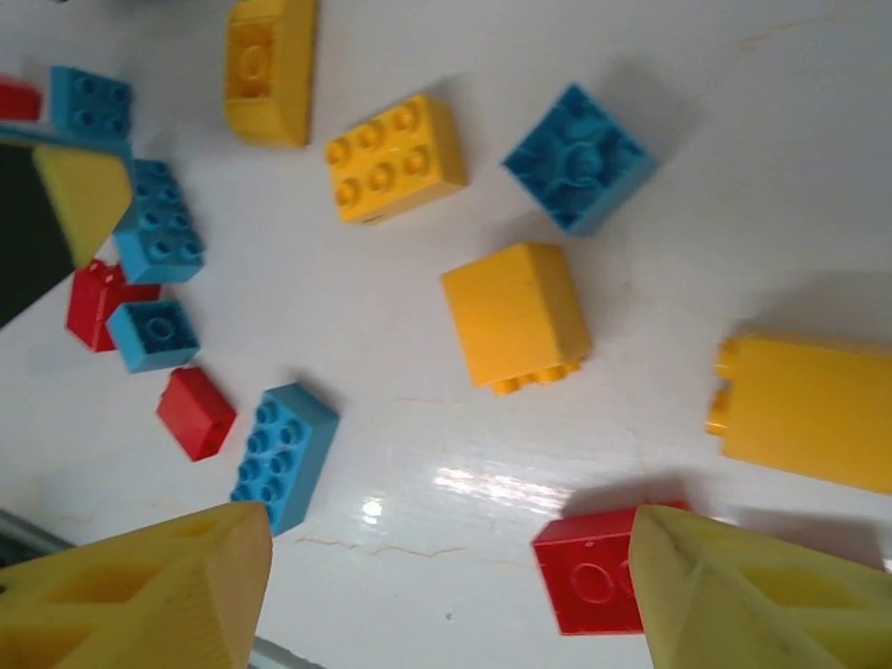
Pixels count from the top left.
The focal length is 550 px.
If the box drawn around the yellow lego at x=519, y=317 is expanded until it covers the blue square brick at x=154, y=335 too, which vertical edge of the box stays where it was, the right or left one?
right

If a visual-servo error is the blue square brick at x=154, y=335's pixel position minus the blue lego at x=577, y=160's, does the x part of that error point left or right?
left

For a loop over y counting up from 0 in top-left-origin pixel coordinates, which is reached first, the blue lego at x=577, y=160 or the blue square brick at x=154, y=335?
the blue lego

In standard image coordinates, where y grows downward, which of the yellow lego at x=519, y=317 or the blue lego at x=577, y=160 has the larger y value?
the yellow lego

